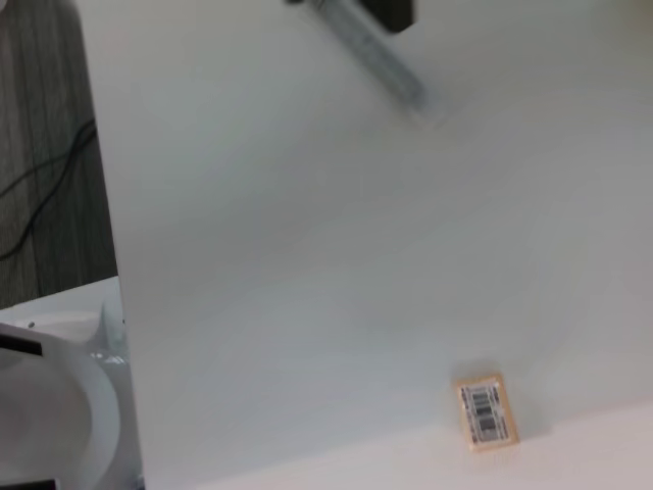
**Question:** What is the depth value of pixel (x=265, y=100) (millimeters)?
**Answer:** 357 millimeters

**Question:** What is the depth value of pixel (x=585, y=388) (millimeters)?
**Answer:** 284 millimeters

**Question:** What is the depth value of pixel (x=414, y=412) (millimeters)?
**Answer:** 291 millimeters

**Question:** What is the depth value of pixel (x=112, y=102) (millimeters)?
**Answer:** 373 millimeters

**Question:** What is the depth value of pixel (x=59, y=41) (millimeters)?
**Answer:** 1409 millimeters

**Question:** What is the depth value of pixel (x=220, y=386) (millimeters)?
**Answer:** 308 millimeters

